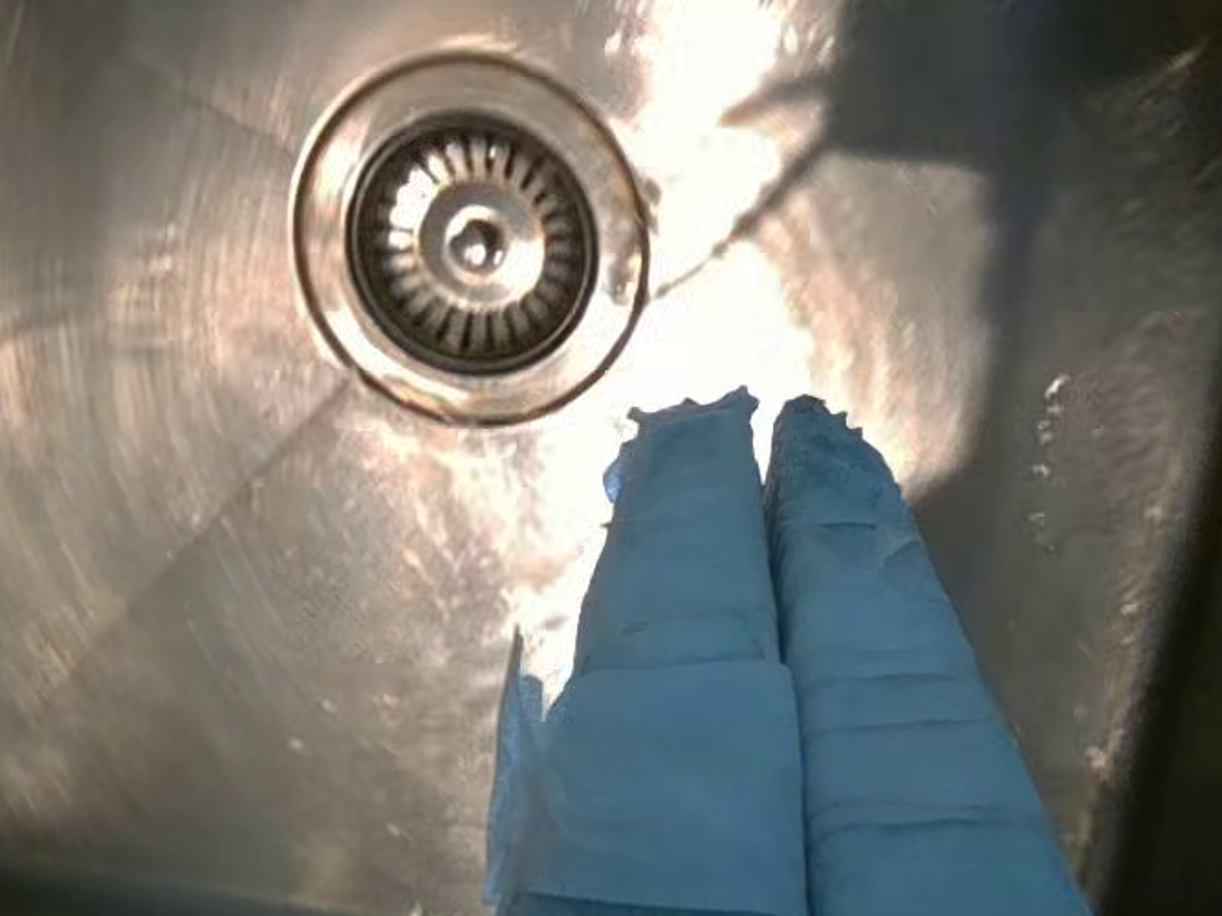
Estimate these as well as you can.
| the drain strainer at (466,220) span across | 117 mm |
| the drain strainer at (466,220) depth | 394 mm |
